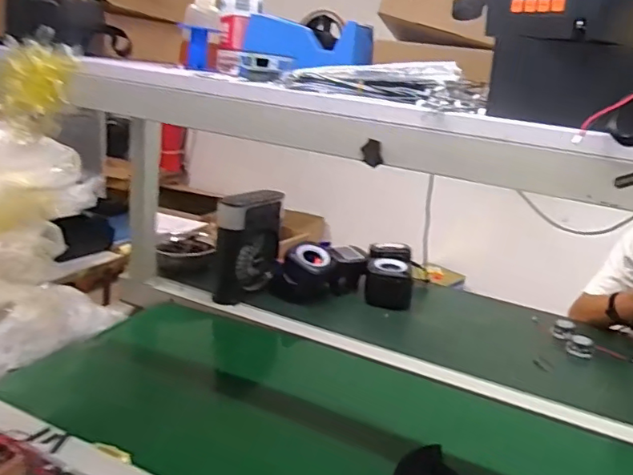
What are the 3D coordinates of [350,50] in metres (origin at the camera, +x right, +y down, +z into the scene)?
(0.046, -0.248, 0.676)

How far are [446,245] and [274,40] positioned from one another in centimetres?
211.1

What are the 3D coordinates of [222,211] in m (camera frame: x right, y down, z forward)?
(-0.189, -0.062, 1.153)

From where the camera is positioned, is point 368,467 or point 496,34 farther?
point 368,467

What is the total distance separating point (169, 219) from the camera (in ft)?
7.04

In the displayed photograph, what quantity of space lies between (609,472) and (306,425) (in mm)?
677

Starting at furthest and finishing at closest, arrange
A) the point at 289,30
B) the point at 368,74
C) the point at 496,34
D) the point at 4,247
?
the point at 4,247 → the point at 289,30 → the point at 368,74 → the point at 496,34

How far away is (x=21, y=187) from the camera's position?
131.2cm

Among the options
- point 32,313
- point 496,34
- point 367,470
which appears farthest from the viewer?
point 32,313

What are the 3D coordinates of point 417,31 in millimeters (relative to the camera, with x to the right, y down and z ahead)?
(134, -274, 666)

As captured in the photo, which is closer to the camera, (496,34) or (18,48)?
(496,34)

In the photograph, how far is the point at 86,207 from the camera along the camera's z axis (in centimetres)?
158.9

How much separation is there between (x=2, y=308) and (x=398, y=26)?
94.1cm

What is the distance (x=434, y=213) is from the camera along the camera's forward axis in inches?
104.27

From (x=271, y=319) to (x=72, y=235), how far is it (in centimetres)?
53.5

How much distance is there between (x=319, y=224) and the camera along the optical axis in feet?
9.27

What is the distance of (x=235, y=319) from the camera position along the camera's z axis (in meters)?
1.28

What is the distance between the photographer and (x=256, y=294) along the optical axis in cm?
130.0

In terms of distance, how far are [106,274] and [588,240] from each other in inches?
77.93

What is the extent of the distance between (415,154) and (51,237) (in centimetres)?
113.5

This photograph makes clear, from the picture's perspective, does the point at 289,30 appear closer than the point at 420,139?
No

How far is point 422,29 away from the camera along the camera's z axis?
0.66 meters

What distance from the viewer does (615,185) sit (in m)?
0.39
